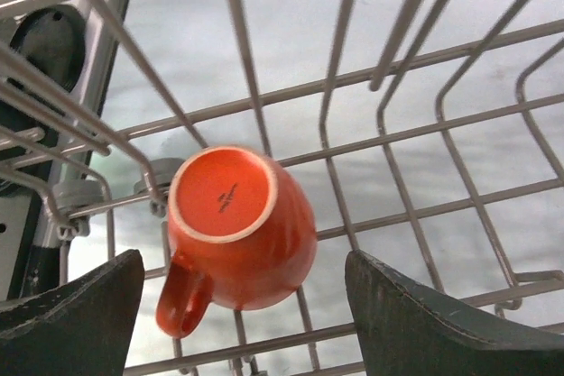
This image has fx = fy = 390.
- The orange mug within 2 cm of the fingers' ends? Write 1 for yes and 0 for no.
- 0
